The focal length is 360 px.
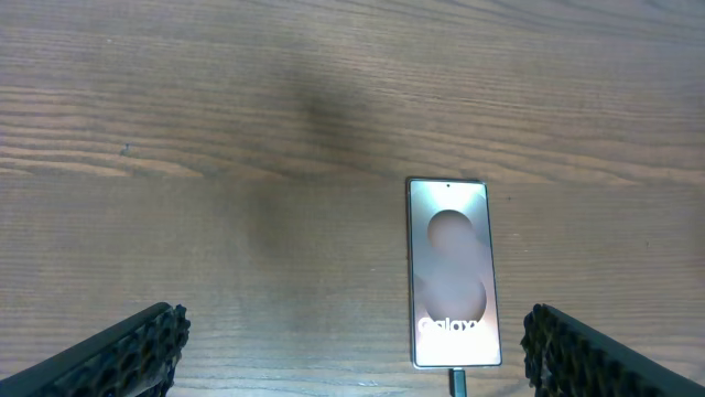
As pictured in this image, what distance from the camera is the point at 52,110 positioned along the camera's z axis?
310 millimetres

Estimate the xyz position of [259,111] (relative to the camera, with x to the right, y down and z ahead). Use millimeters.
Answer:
(-91, -83, 339)

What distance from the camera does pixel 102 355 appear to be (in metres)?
0.069

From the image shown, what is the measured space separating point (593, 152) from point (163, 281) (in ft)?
1.440

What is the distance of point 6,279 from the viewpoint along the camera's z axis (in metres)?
0.270

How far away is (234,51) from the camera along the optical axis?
354 mm

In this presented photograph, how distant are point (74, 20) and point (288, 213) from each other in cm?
27.8

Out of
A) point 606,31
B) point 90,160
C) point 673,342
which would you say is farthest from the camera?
point 606,31

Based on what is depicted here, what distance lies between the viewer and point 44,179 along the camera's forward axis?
0.964 ft

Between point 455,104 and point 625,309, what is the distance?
25.9 cm

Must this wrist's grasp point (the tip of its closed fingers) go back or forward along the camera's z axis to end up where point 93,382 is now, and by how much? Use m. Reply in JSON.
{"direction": "back", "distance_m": 0.029}

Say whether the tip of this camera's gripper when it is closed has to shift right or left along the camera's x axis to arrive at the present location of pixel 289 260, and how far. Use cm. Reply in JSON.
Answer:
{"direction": "left", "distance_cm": 5.5}

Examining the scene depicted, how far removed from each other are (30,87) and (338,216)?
296 millimetres

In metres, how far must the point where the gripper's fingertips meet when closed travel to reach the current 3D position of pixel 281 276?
0.216

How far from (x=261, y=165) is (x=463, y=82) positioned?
9.08 inches

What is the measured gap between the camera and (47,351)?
0.261 m

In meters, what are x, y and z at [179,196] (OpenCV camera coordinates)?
(-0.151, -0.002, 0.306)

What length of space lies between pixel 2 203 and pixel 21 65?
0.129m

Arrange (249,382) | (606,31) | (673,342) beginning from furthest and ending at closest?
(606,31) → (673,342) → (249,382)

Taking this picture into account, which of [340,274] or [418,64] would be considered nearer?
[340,274]

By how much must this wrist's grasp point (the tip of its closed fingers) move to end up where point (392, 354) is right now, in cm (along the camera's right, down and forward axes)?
(3.2, 9.5, 20.1)

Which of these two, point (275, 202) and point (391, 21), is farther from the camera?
point (391, 21)

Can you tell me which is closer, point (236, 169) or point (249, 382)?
point (249, 382)

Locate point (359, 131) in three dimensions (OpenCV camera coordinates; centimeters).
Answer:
(0.4, -6.5, 34.9)

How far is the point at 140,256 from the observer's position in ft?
0.946

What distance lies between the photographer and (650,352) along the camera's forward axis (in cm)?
33.1

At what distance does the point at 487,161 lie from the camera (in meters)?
0.361
